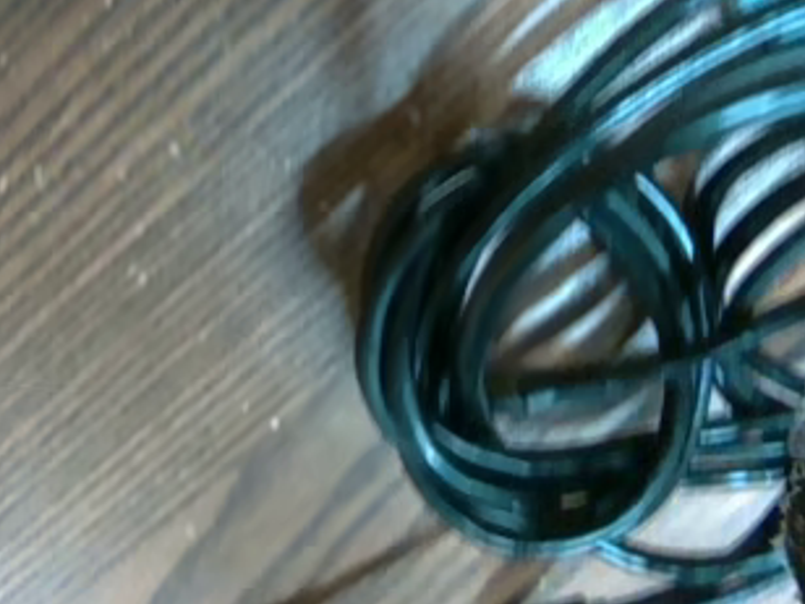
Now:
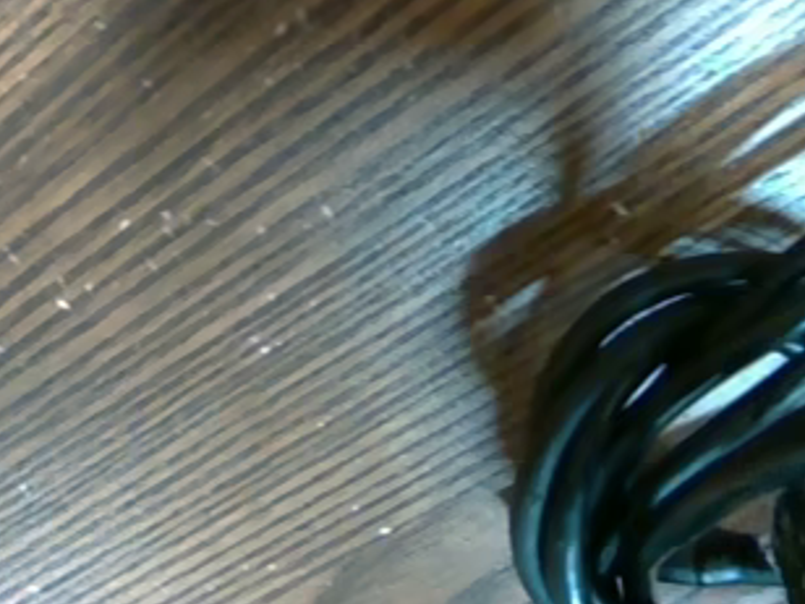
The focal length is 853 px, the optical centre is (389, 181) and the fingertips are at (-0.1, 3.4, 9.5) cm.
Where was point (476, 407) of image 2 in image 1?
[330, 302]
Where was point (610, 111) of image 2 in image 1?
[391, 33]
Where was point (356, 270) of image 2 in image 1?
[208, 197]
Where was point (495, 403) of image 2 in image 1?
[344, 296]
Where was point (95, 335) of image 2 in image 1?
out of view
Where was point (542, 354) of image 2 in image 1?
[365, 241]
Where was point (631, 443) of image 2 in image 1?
[441, 294]
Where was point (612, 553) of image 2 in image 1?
[446, 391]
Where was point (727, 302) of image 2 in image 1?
[496, 169]
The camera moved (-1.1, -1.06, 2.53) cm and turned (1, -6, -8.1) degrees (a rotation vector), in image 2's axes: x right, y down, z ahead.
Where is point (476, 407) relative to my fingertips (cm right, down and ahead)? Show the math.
In image 1: (330, 302)
Lens distortion: small
Without the rotation = (330, 302) rotated by (-1, 6, 8.1) degrees = (402, 314)
Shift in y = 314 − 407 = -93 px
Pixels from centre = 314 − 181 = 133 px
Depth = (focal length × move down − pixels from centre × move ahead) ÷ shift = (853 × (-1.06) − 133 × 2.53) ÷ (-93) = (-904.18 − 336.49) ÷ (-93) = -1240.67 ÷ (-93) = 13.3 cm
Right of the camera = (x − centre x) × depth ÷ focal length = (476 − 389) × 13.3 ÷ 853 = 1.4 cm
Down from the camera = (y − centre y) × depth ÷ focal length = (407 − 181) × 13.3 ÷ 853 = 3.5 cm
Offset = (right, down, depth) − fingertips = (1.4, 3.5, 13.3) − (-0.1, 3.4, 9.5) = (1.5, 0.1, 3.8) cm
Would the fingertips close on that exact spot? no
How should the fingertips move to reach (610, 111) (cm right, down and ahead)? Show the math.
In image 1: (391, 33)
Lens distortion: small
Without the rotation = (391, 33) rotated by (-1, 6, 8.1) degrees = (500, 55)
Shift in x = 500 − 610 = -110 px
Pixels from centre = 500 − 389 = 111 px
Depth = (focal length × move right − pixels from centre × move ahead) ÷ shift = (853 × (-1.1) − 111 × 2.53) ÷ (-110) = (-938.3 − 280.83) ÷ (-110) = -1219.13 ÷ (-110) = 11.1 cm
Right of the camera = (x − centre x) × depth ÷ focal length = (610 − 389) × 11.1 ÷ 853 = 2.9 cm
Down from the camera = (y − centre y) × depth ÷ focal length = (111 − 181) × 11.1 ÷ 853 = -0.9 cm
Offset = (right, down, depth) − fingertips = (2.9, -0.9, 11.1) − (-0.1, 3.4, 9.5) = (3.0, -4.3, 1.6) cm
Would the fingertips close on that exact spot? no
